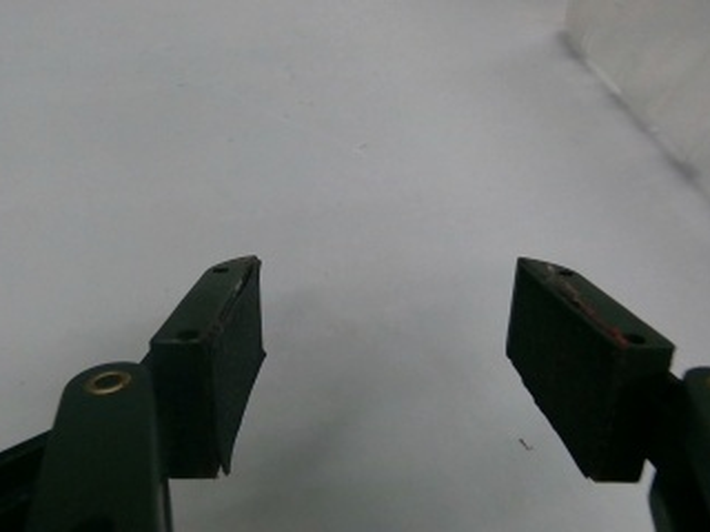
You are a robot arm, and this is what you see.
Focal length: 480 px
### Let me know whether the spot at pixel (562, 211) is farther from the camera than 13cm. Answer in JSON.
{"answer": true}

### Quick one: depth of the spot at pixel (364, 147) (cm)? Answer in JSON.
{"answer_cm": 19}

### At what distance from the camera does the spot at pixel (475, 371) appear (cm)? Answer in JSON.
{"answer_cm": 15}

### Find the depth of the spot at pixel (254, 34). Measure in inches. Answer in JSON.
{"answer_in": 9}

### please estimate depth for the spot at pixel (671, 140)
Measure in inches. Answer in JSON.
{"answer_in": 8}

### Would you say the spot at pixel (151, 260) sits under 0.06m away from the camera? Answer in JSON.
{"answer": false}

